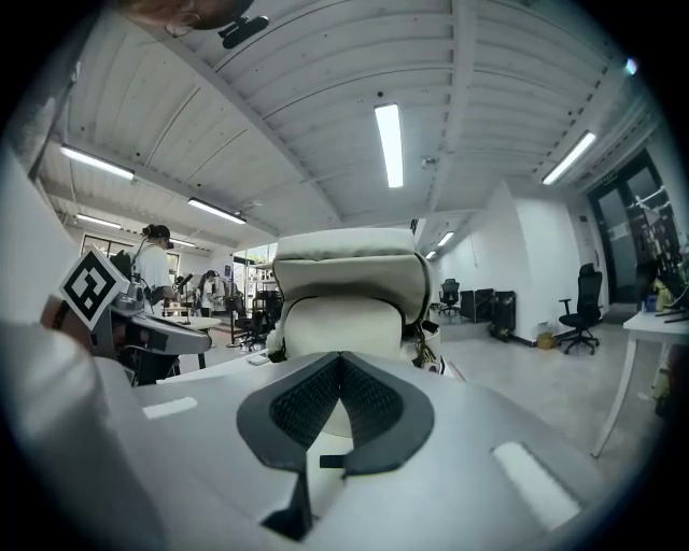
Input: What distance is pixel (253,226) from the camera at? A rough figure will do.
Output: ~3.4 m
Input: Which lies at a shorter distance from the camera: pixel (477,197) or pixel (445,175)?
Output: pixel (445,175)
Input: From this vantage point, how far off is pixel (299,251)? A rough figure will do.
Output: ~0.3 m
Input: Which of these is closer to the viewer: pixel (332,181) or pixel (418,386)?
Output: pixel (418,386)
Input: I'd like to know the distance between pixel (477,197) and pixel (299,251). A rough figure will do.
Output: ~4.0 m
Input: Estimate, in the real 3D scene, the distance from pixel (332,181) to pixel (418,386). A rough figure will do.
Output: ~2.9 m
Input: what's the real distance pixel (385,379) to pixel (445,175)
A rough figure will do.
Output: ~2.9 m
